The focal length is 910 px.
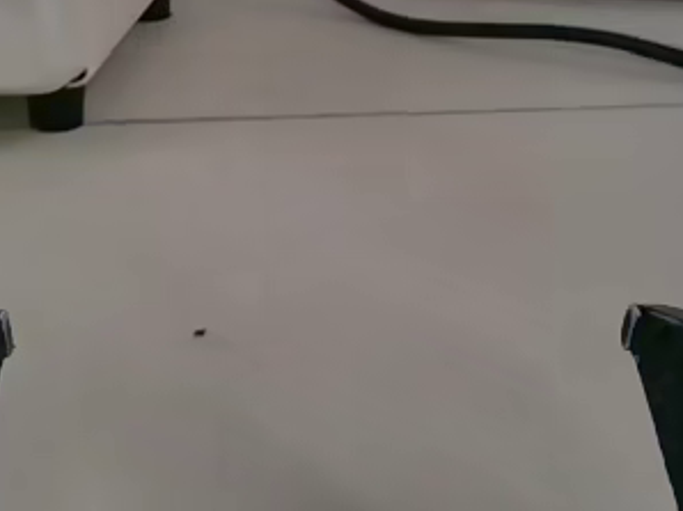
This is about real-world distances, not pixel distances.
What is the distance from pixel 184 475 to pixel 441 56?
8.82 inches

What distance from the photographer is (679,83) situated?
0.311 metres

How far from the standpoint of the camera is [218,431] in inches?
6.23

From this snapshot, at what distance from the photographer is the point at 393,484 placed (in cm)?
14.6

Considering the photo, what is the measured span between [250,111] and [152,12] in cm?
10.2

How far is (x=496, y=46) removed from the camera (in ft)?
1.130

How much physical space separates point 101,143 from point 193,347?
0.361 ft

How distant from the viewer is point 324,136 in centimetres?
27.3

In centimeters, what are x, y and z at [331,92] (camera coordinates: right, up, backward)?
(-0.4, 5.4, -30.3)

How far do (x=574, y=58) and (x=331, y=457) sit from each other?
22.5 centimetres

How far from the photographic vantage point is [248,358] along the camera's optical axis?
0.177m

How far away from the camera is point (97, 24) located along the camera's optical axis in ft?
0.840

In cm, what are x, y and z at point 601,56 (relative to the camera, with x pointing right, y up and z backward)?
(9.1, 7.0, -33.4)

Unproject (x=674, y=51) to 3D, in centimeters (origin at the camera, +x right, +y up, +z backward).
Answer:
(11.4, 7.0, -32.7)

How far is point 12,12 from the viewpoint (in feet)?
0.760

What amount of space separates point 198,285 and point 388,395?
0.056 metres

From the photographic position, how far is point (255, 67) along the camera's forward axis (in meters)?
0.324
